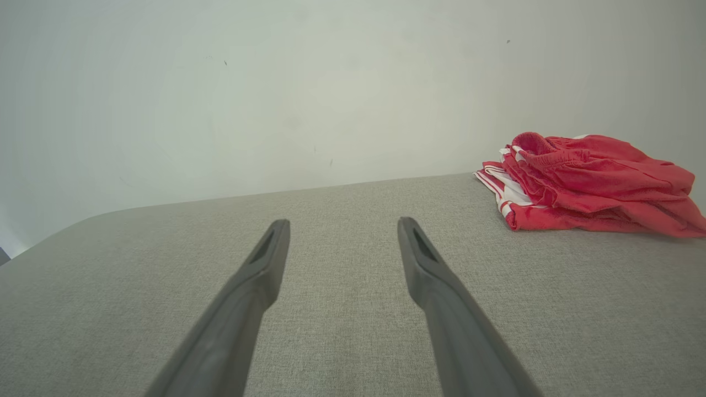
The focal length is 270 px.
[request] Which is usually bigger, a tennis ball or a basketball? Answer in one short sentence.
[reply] A basketball is bigger than a tennis ball.
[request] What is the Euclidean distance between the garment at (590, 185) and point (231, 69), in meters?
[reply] Around 0.660 m.
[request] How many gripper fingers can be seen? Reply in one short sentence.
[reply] Two gripper fingers can be seen.
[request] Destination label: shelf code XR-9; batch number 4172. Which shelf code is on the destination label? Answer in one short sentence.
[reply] The shelf code is XR-9.
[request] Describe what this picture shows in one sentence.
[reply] A two-fingered gripper reaches over a grey fabric-like surface, with a crumpled piece of red and white cloth lying near a pale wall.
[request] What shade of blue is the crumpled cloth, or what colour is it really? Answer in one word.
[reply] Red
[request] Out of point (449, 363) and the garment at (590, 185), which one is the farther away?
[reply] It's the garment at (590, 185).
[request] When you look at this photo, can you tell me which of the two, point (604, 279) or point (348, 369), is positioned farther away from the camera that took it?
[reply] Point (604, 279), by depth.
